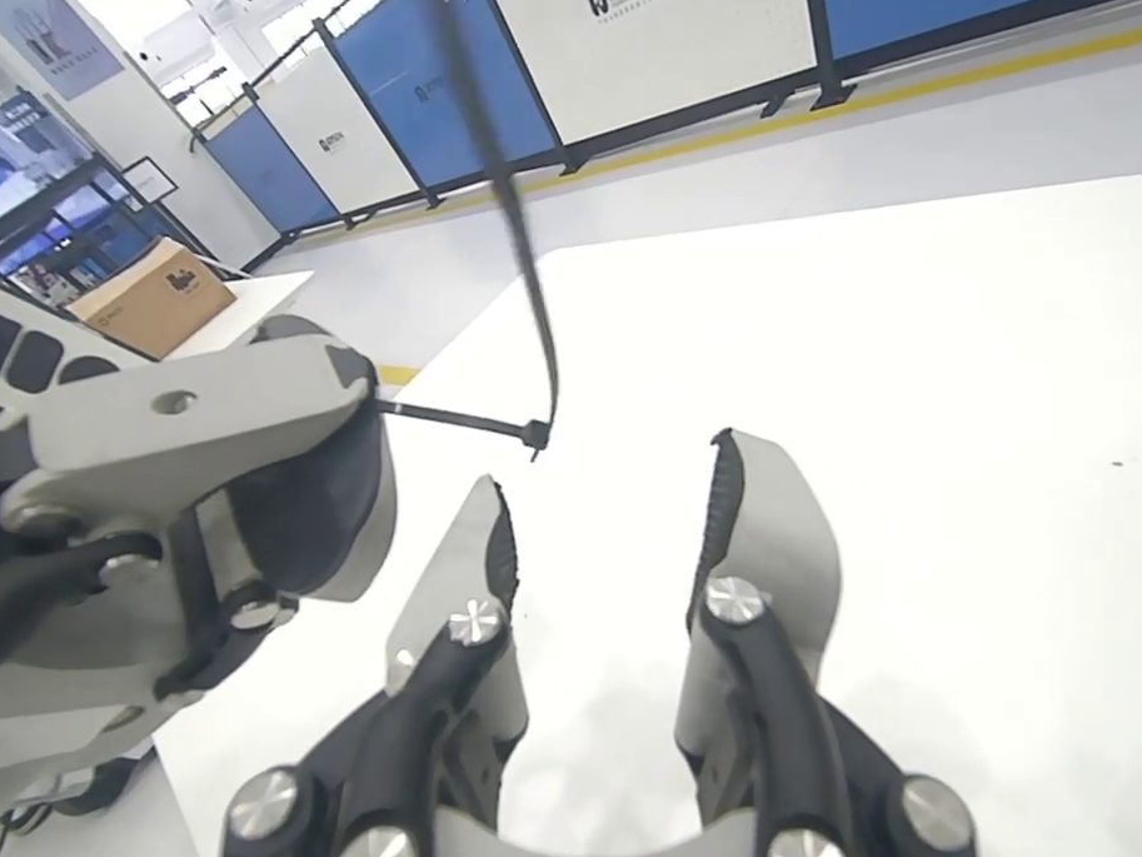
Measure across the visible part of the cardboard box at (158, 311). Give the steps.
Physical size ≈ 22.9 cm
Edge pixels: (124, 269), (182, 340)
Size in the image = sqrt((182 - 124)^2 + (340 - 269)^2) = 92 px
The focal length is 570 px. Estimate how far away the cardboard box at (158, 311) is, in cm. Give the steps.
Distance = focal length * physical size / size in the image = 570 * 22.9 / 92 = 141.9 cm
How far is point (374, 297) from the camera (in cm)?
282.7
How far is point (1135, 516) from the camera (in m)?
0.215
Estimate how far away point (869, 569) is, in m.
0.247
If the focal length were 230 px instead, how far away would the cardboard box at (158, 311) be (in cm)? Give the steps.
Distance = focal length * physical size / size in the image = 230 * 22.9 / 92 = 57.2 cm
